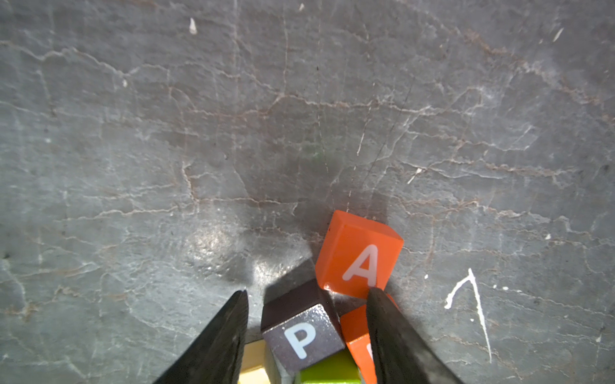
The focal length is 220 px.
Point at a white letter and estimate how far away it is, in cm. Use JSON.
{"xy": [298, 344], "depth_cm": 9.9}
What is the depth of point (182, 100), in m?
0.084
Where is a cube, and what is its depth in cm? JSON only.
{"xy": [336, 370], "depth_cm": 10.7}
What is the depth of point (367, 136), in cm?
9.5
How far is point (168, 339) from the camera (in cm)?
10.7
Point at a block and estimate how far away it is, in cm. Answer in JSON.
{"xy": [299, 322], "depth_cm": 9.6}
